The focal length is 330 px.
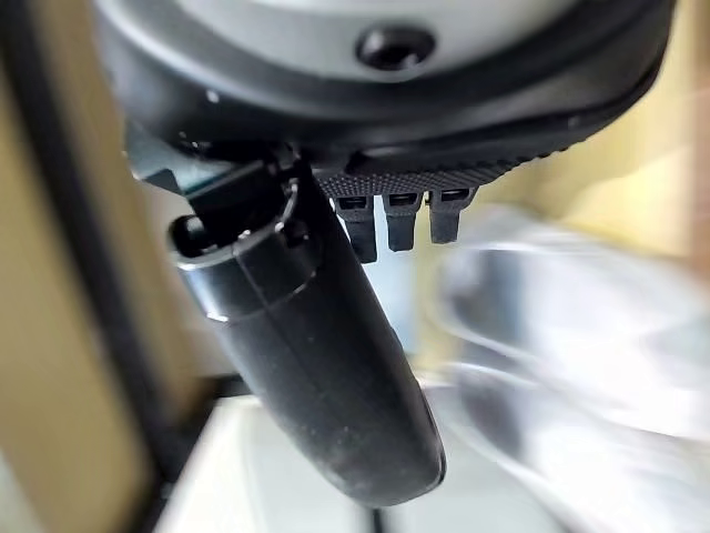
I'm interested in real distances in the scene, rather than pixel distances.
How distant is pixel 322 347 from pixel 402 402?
29mm

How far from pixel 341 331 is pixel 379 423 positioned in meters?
0.028

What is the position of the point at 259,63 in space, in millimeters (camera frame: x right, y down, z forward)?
(-11, -26, 41)

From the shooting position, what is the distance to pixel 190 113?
4.7 centimetres

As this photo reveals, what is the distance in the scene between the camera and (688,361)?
6.55 inches

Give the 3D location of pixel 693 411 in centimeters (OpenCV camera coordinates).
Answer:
(17.2, 6.7, 16.6)

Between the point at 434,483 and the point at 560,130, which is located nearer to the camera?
the point at 560,130

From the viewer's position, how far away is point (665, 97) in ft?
0.526

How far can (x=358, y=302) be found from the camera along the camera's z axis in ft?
0.226

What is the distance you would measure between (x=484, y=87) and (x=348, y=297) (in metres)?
0.041

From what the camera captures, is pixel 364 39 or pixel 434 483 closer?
pixel 364 39

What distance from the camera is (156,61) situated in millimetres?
43

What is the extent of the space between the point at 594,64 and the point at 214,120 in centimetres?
5.2

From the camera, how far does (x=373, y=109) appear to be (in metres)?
0.047

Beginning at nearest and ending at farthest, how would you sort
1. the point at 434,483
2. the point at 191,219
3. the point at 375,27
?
the point at 375,27, the point at 191,219, the point at 434,483

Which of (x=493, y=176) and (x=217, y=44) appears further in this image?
(x=493, y=176)

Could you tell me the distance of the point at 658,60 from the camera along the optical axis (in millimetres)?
49

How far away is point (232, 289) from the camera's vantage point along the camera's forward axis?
0.188 feet

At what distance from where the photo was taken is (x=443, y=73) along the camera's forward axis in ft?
0.146

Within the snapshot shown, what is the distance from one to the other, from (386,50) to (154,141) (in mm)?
39

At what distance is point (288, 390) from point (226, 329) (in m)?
0.018

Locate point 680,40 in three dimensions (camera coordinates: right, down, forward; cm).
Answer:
(14.8, -10.7, 14.7)

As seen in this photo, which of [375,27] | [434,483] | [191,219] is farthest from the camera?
[434,483]
